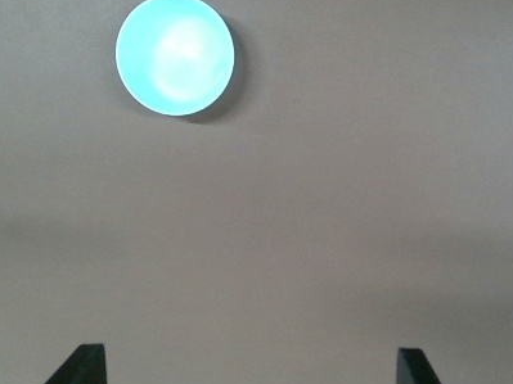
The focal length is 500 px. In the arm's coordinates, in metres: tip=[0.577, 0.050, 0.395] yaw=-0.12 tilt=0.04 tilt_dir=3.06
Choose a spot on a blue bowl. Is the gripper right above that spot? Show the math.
Blue bowl: at (175, 46)
Where the gripper would land: (290, 189)
Gap right in the image ≈ -0.122 m
Gap up in the image ≈ 0.157 m
Image right, in the arm's axes = (cos(yaw), sin(yaw)) = (cos(-0.12), sin(-0.12)) = (0.993, -0.120)
Image up, in the arm's axes = (-sin(yaw), cos(yaw)) = (0.120, 0.993)
Move = gap right · image right + gap up · image up = -0.122 · (0.993, -0.120) + 0.157 · (0.120, 0.993) = (-0.102, 0.171) m
Goal = tip + move = (0.577, 0.050) + (-0.102, 0.171) = (0.475, 0.221) m
Length of the move = √((-0.102)² + 0.171²) = 0.199 m
Lined up (within 0.02 m)? 0.199 ≥ 0.02, so no
